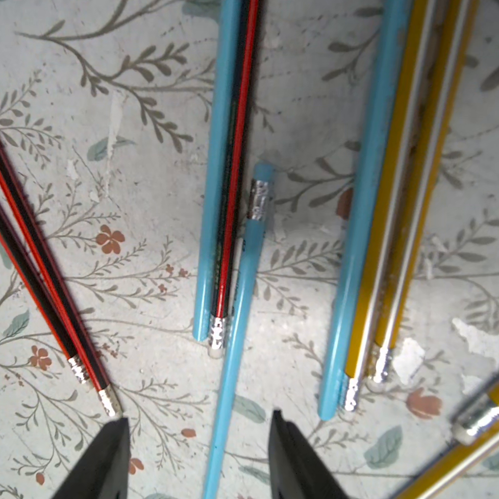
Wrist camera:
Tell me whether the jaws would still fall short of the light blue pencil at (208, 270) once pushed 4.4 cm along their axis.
yes
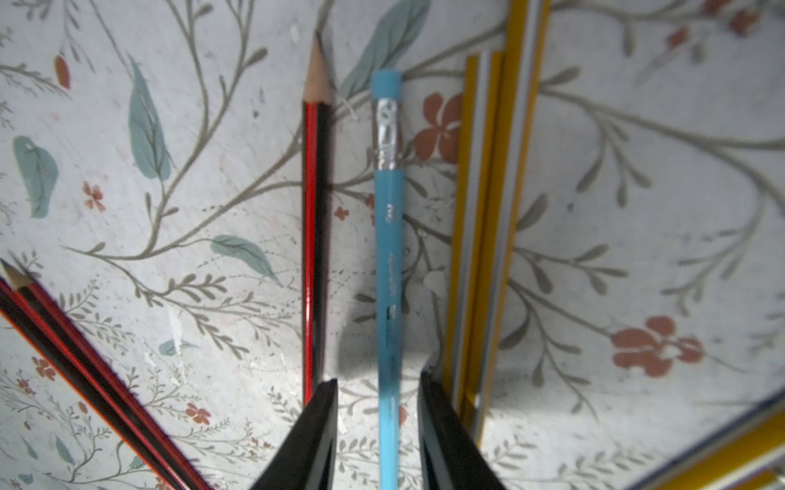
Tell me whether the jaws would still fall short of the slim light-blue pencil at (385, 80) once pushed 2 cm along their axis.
no
